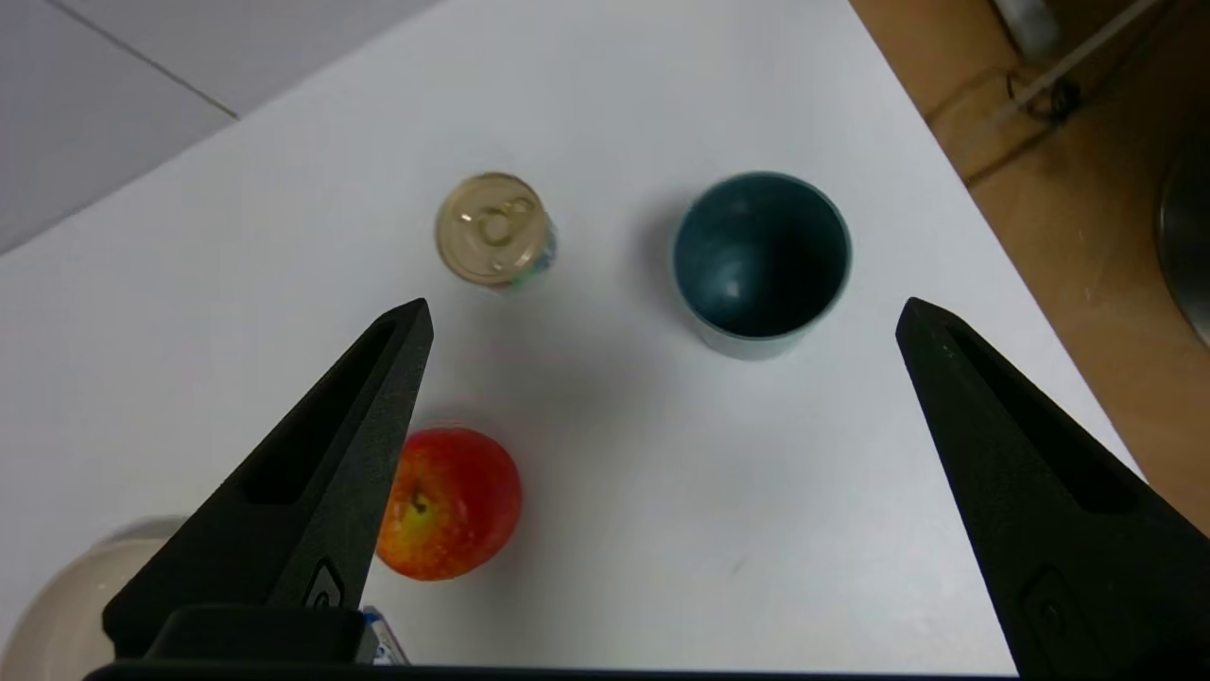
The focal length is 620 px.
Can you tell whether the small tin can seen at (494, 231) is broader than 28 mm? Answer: Yes
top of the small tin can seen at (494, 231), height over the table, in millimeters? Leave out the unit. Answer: 39
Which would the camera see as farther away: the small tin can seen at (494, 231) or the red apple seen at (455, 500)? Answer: small tin can
